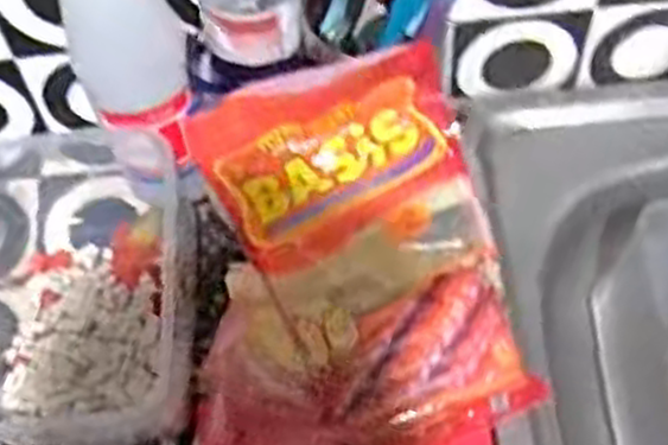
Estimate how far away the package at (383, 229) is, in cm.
56.1
